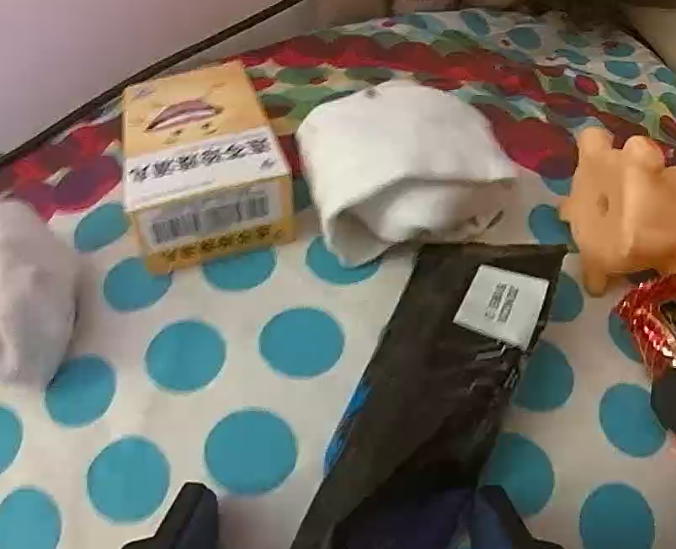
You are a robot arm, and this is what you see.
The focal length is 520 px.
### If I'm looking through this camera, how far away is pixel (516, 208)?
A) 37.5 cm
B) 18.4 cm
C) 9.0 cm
B) 18.4 cm

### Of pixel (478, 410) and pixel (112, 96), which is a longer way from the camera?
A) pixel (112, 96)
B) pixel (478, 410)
A) pixel (112, 96)

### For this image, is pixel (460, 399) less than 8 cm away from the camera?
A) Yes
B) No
B) No

